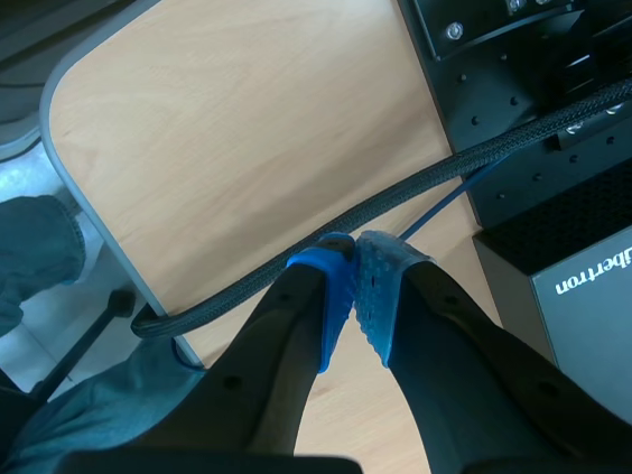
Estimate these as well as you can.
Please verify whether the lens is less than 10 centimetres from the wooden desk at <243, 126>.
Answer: No.
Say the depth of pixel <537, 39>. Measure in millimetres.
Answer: ~282 millimetres.
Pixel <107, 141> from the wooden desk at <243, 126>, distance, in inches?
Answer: ~3.4 inches.
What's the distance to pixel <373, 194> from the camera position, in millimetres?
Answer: ~312 millimetres.
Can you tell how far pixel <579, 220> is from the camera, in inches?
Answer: ~11.4 inches.
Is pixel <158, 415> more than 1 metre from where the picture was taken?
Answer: No.
